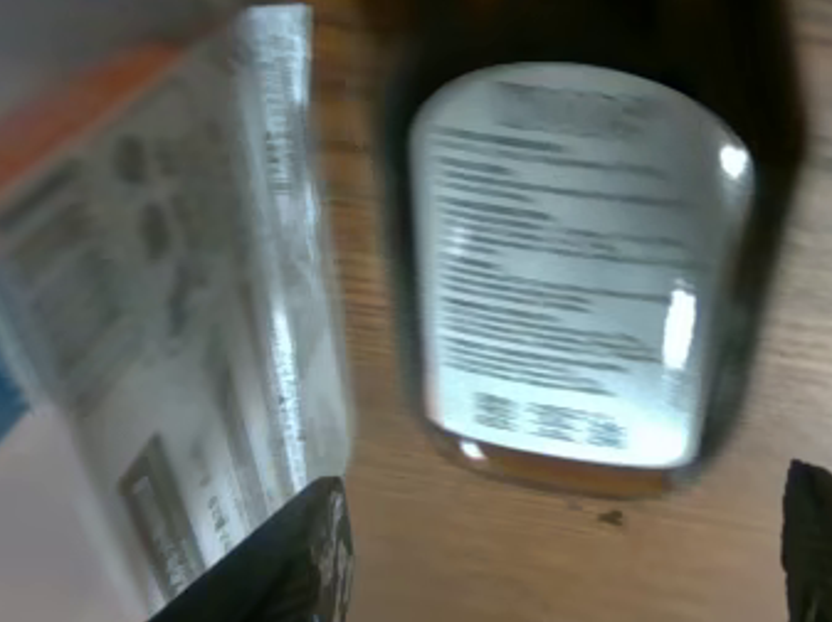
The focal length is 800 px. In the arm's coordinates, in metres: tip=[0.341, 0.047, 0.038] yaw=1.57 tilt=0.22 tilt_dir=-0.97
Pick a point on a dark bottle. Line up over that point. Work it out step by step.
Dark bottle: at (596, 127)
Where the gripper would land: (553, 438)
Offset right in the picture ≈ 0.004 m
Offset up in the picture ≈ 0.045 m
Picture right, in the arm's axes = (cos(yaw), sin(yaw)) = (cos(1.57), sin(1.57)) = (0.001, 1.000)
Picture up, in the arm's axes = (-sin(yaw), cos(yaw)) = (-1.000, 0.001)
Move = offset right · picture right + offset up · picture up = 0.004 · (0.001, 1.000) + 0.045 · (-1.000, 0.001) = (-0.045, 0.004) m
Target = tip + move = (0.341, 0.047) + (-0.045, 0.004) = (0.296, 0.051) m
Length of the move = √((-0.045)² + 0.004²) = 0.045 m
Lined up to begin with (within 0.02 m)? 0.045 ≥ 0.02, so no
